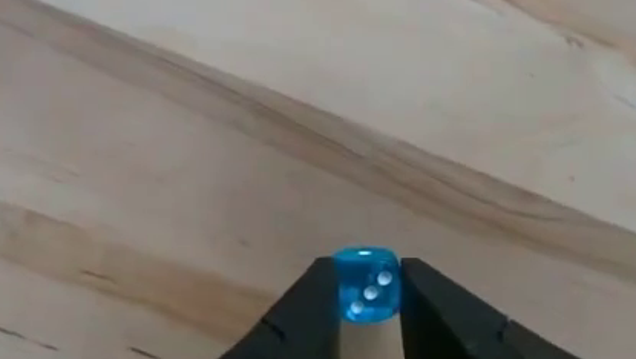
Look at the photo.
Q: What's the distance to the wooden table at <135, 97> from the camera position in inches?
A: 4.6
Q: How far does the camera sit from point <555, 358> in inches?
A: 2.4
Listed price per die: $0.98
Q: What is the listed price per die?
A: $0.98
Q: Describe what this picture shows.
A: A black gripper holds a translucent blue die with white dots over a light wooden surface with darker grain streaks.
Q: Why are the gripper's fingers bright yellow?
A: They aren't yellow; the gripper's fingers are black.
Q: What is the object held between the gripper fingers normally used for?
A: Rolling random numbers in games
